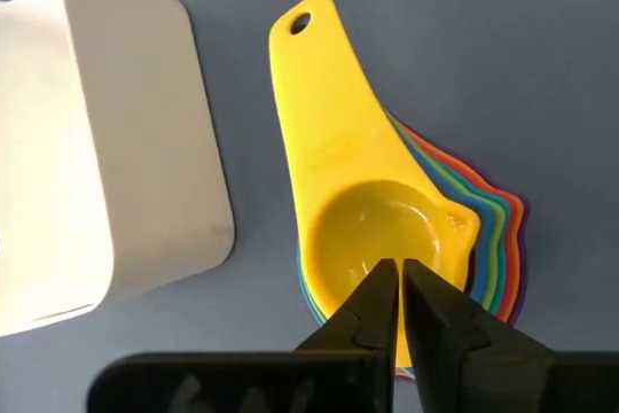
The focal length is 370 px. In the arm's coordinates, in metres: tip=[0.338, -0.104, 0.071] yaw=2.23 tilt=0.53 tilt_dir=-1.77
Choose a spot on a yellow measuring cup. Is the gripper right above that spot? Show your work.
Yellow measuring cup: at (376, 213)
Where the gripper would land: (443, 256)
Offset right in the image: about -0.012 m
Offset up in the image: about 0.018 m
Image right, in the arm's axes = (cos(yaw), sin(yaw)) = (cos(2.23), sin(2.23)) = (-0.612, 0.790)
Image up, in the arm's axes = (-sin(yaw), cos(yaw)) = (-0.790, -0.612)
Move = offset right * image right + offset up * image up = -0.012 * (-0.612, 0.790) + 0.018 * (-0.790, -0.612) = (-0.007, -0.020) m
Goal = tip + move = (0.338, -0.104) + (-0.007, -0.020) = (0.331, -0.124) m
Length of the move = sqrt((-0.007)^2 + (-0.020)^2) = 0.021 m
Lined up (within 0.02 m)? 0.021 >= 0.02, so no
